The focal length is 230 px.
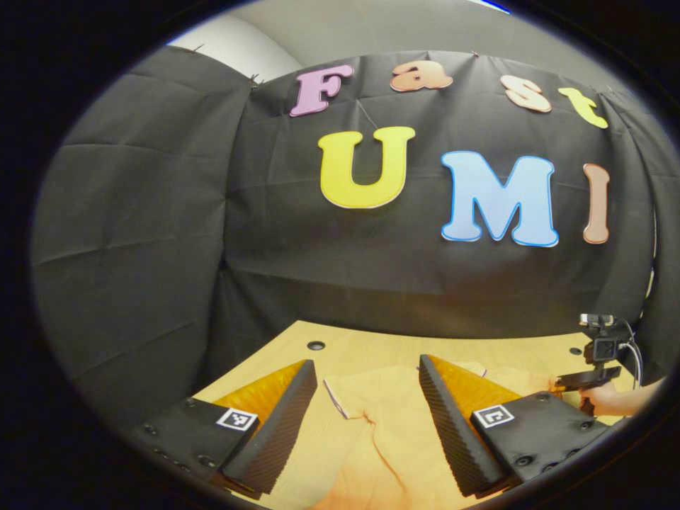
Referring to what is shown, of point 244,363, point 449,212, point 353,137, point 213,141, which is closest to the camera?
point 244,363

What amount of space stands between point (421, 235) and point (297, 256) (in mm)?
471

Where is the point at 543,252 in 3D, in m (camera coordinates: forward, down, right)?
(0.532, -0.015, 0.676)

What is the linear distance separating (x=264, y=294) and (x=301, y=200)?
0.476 m

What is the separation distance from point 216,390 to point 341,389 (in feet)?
1.035

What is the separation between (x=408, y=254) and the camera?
0.711m

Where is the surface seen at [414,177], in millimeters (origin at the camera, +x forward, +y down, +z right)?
(705, -305, 249)

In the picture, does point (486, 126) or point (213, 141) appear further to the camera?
point (213, 141)

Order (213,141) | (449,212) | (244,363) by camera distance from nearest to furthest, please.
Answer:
(244,363) < (449,212) < (213,141)

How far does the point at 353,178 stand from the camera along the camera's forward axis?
78.1cm

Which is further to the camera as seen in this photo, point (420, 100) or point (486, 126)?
point (420, 100)

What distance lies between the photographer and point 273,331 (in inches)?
36.70

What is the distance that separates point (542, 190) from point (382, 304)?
2.415 ft

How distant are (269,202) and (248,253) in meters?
0.276

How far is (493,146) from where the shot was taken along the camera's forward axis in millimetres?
574

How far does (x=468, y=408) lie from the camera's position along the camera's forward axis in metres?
0.066

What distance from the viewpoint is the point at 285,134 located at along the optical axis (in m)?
0.926

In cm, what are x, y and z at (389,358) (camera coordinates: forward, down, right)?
(58.4, 34.3, 13.6)

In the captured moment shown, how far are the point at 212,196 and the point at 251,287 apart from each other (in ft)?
1.799

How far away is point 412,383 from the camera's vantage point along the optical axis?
453 millimetres

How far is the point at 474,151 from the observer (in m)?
0.606

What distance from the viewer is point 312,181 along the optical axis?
86.2cm

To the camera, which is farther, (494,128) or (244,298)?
(244,298)
